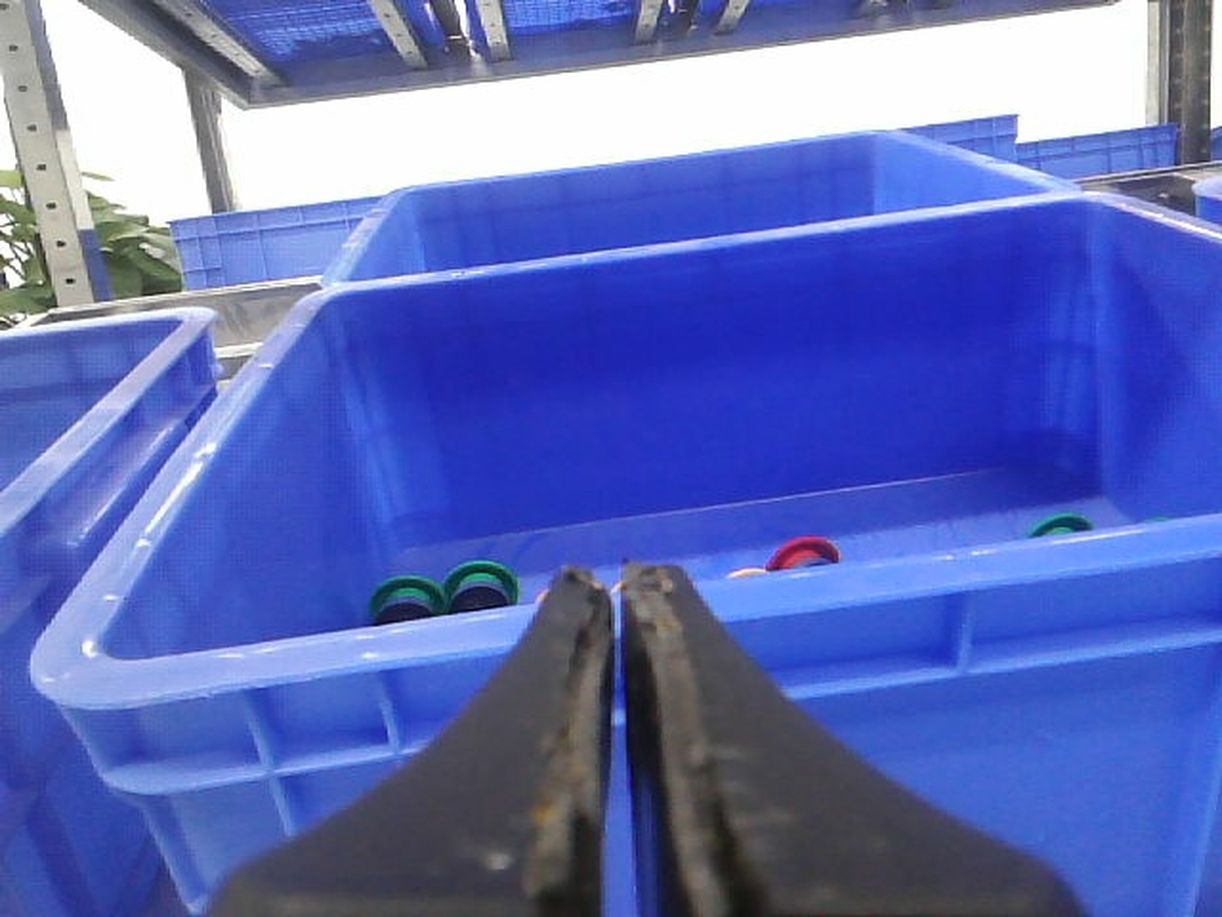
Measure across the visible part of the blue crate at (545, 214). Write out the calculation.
Physical size ≈ 42.4 cm
Edge pixels: (351, 238), (991, 160)
Size in pixels = √((991 - 351)² + (238 - 160)²) = 645 px
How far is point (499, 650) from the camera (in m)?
0.206
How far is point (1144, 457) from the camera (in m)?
0.480
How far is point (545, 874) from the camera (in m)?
0.055
